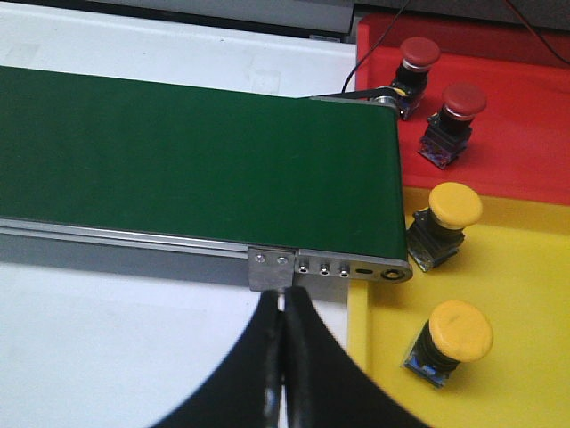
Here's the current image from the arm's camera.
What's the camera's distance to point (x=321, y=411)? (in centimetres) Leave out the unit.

6.4

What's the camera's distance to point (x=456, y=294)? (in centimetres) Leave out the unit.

35.8

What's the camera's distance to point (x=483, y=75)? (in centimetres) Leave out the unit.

52.0

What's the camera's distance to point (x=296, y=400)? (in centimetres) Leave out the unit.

7.6

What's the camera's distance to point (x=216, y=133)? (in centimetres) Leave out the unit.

35.4

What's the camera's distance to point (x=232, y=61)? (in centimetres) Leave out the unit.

51.8

